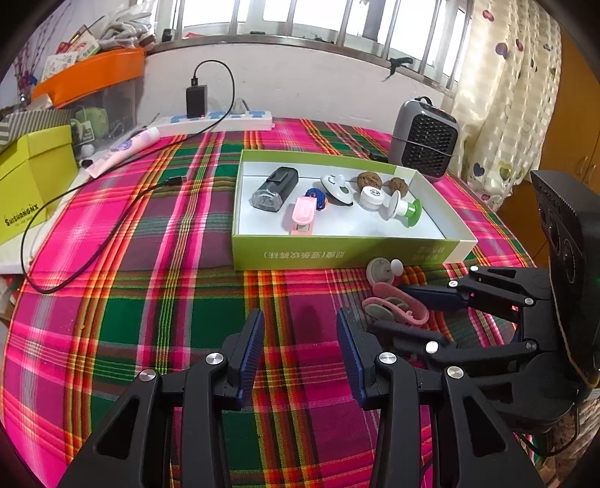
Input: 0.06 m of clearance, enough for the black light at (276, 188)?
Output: yes
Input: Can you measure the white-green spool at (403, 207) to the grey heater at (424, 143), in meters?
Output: roughly 0.16 m
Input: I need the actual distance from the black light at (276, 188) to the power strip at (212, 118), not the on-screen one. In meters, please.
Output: roughly 0.28 m
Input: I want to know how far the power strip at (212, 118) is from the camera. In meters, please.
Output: roughly 0.36 m
